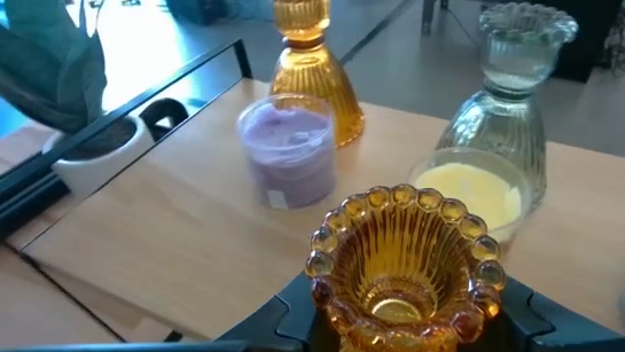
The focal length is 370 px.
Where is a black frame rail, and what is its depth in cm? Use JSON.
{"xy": [33, 188], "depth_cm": 40.4}
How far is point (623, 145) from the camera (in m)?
1.817
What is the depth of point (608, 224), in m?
0.190
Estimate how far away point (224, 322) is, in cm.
15.7
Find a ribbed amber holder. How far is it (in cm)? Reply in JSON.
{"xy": [405, 271], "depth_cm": 9.6}
